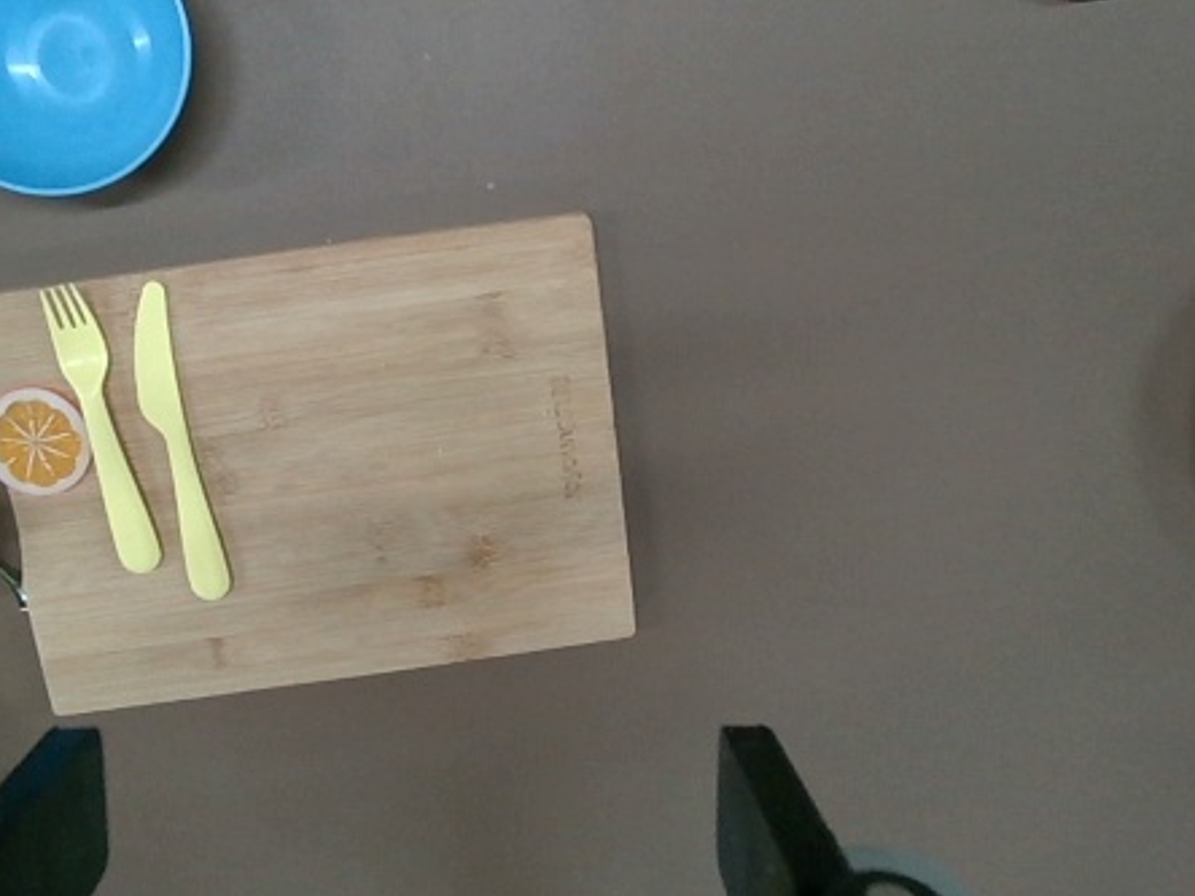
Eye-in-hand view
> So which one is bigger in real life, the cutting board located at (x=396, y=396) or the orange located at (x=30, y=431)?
The cutting board
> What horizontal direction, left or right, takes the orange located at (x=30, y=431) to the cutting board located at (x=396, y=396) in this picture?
Right
